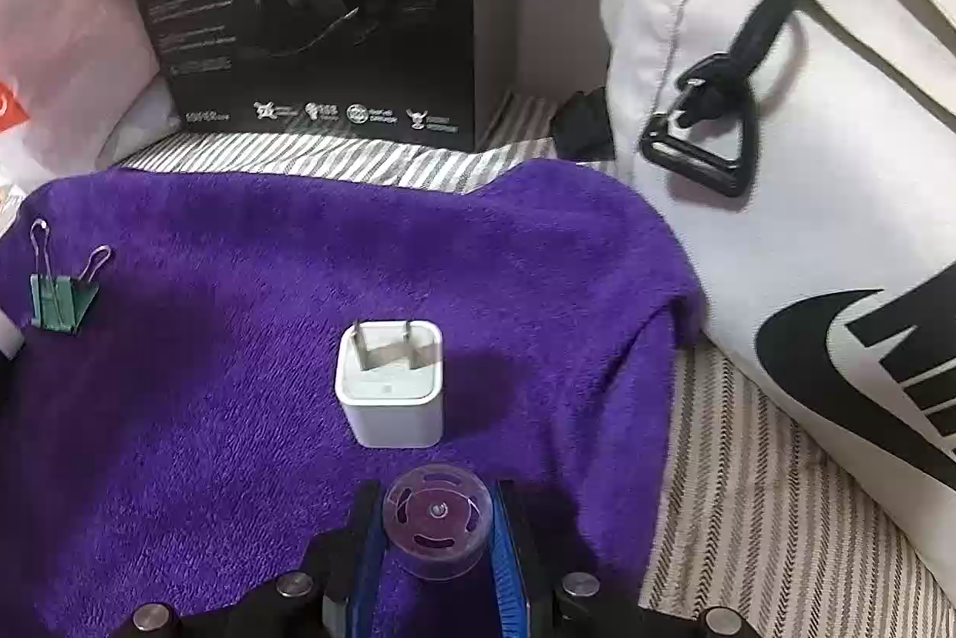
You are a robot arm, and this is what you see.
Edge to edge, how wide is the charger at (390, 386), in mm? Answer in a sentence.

The physical width of the charger at (390, 386) comes out to 28 millimeters.

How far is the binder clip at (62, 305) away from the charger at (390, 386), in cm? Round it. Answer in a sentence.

The vector from the binder clip at (62, 305) to the charger at (390, 386) has a length of 18 centimeters.

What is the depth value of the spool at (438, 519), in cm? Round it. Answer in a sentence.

The depth of the spool at (438, 519) is 11 centimeters.

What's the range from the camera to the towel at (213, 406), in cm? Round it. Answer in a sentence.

From where the picture was taken, the towel at (213, 406) is about 15 centimeters away.

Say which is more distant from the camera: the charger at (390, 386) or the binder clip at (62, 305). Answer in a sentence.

Of the two, the charger at (390, 386) and the binder clip at (62, 305), the farther is the binder clip.

